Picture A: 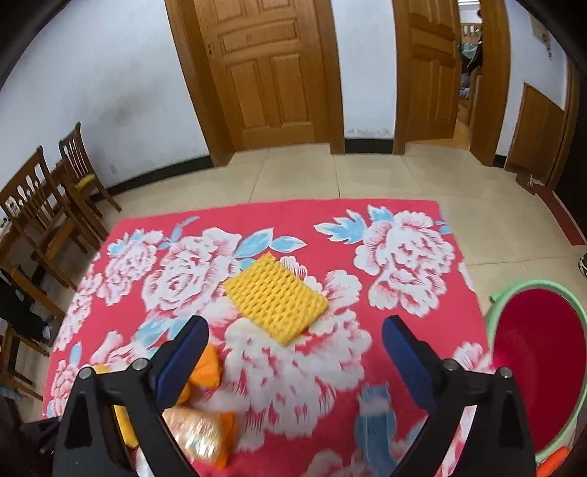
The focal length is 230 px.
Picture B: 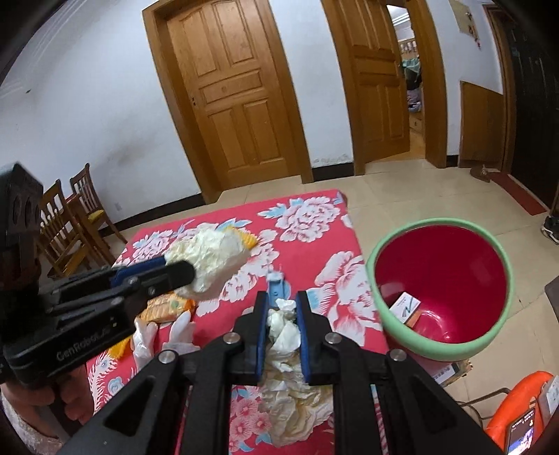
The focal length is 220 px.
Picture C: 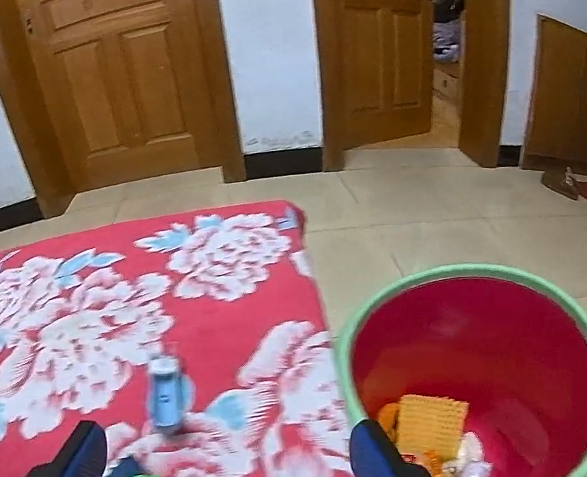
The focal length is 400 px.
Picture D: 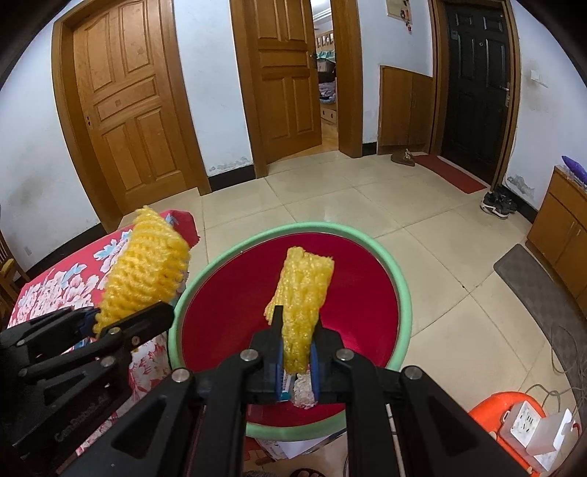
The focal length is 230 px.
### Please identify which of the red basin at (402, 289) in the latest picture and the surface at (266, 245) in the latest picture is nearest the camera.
The red basin at (402, 289) in the latest picture is closer to the camera.

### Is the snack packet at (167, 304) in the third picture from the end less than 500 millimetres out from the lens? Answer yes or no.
Yes

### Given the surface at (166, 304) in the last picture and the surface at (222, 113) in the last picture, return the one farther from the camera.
My answer is the surface at (222, 113) in the last picture.

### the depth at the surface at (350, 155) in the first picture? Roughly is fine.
Close to 1417 millimetres.

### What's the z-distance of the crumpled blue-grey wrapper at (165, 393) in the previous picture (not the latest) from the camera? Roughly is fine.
That's 232 millimetres.

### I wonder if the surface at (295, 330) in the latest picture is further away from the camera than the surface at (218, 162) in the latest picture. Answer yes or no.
No

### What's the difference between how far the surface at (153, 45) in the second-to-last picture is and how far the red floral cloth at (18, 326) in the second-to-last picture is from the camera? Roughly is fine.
It's 1258 millimetres deeper.

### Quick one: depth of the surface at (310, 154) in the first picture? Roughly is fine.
Looks like 1484 millimetres.

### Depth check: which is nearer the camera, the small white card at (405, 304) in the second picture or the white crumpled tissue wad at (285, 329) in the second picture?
Looks like the white crumpled tissue wad.

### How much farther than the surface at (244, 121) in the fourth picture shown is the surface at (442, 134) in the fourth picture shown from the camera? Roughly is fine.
452 millimetres behind.

